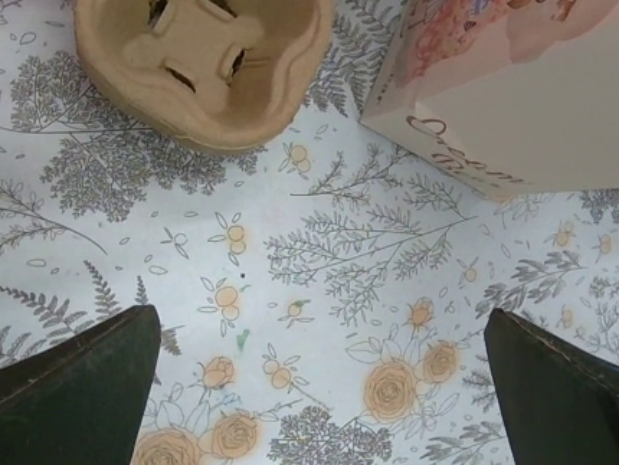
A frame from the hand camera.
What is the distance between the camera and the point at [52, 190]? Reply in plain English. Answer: 0.292 m, roughly.
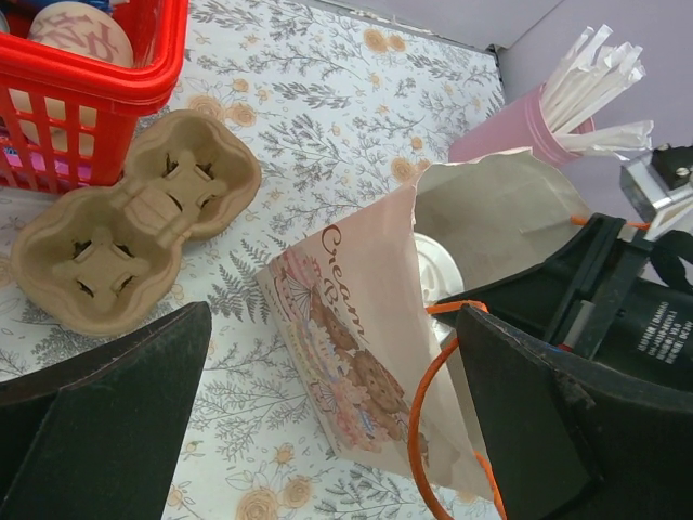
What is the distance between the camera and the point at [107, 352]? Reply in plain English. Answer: 0.097 m, roughly.
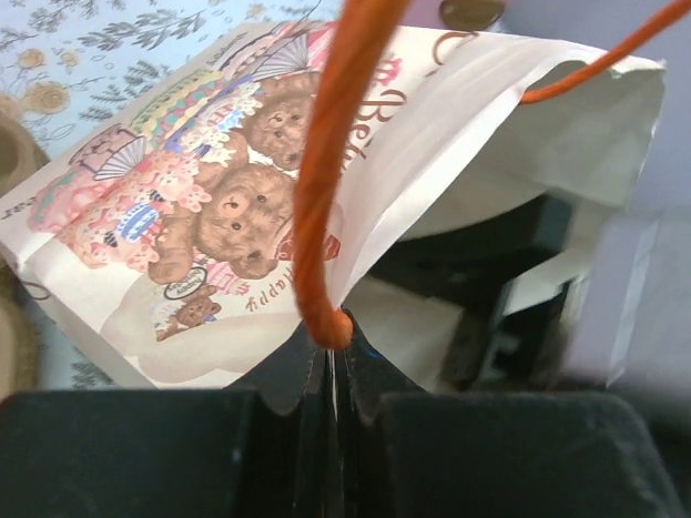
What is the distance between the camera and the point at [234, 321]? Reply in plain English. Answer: 0.149 m, roughly.
